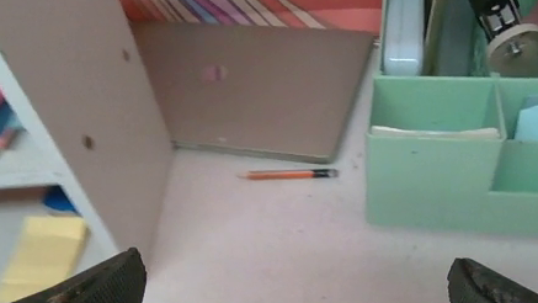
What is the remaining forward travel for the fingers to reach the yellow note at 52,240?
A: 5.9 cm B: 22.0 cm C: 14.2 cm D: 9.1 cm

C

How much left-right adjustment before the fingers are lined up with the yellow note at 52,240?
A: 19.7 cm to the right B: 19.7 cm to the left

B

